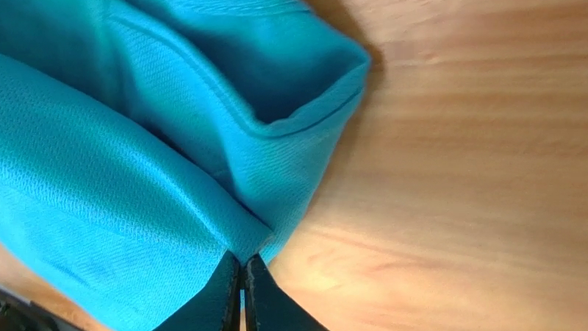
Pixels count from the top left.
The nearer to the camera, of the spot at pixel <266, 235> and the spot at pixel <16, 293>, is the spot at pixel <266, 235>.
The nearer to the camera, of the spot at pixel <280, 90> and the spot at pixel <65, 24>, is the spot at pixel <280, 90>.
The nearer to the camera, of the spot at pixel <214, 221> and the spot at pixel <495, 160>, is the spot at pixel <495, 160>.
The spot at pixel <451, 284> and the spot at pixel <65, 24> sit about 149 mm from each other.
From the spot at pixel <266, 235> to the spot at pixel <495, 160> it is 66 mm.
